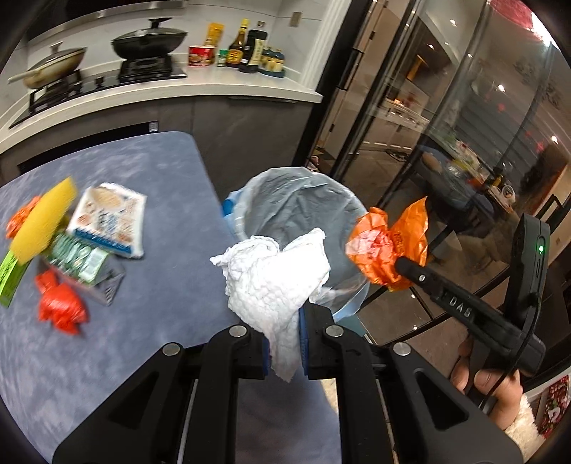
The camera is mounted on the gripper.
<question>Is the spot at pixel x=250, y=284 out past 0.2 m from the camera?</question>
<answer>No.</answer>
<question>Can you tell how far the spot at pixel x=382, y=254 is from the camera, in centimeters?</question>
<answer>It's about 21.9 cm away.</answer>
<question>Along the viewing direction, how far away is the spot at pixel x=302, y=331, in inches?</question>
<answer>3.3 in, roughly.</answer>
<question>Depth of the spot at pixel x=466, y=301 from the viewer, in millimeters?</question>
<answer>About 104 mm.</answer>
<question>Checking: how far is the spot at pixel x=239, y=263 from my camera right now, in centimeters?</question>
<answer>The camera is 10.4 cm from the spot at pixel x=239, y=263.</answer>
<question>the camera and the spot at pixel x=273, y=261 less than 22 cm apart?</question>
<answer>Yes.</answer>
